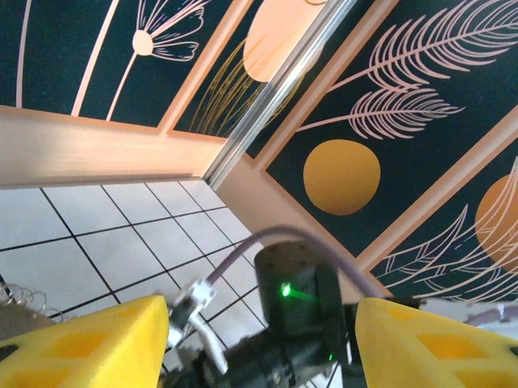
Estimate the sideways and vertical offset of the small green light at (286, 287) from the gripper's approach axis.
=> Move 21 mm right and 105 mm down.
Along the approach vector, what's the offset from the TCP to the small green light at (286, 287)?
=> 126 mm more.
